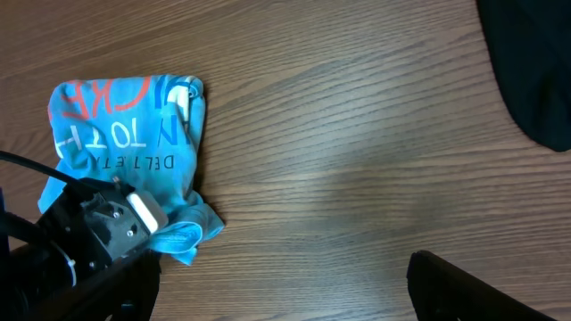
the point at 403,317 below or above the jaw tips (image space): below
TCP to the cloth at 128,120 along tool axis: 25.2 centimeters
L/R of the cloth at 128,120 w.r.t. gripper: left
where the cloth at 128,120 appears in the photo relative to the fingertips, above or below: above
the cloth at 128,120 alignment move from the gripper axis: left by 18.3 centimeters and down by 2.8 centimeters
